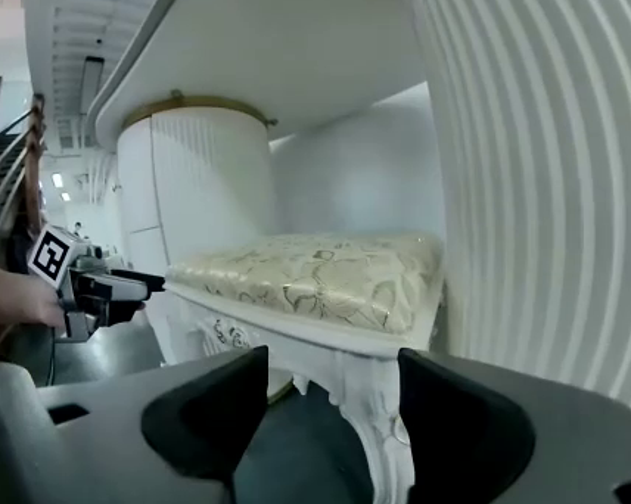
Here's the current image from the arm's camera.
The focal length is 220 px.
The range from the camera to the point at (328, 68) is 36 centimeters.
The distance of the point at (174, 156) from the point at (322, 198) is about 46 centimeters.
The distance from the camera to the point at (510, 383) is 4 centimeters.
